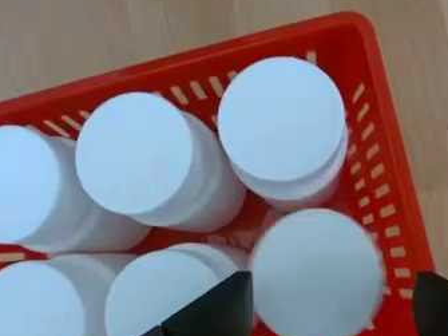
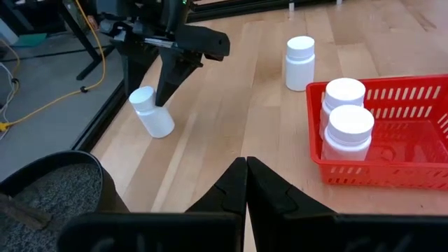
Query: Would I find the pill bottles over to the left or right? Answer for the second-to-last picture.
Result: left
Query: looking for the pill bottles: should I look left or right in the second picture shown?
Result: right
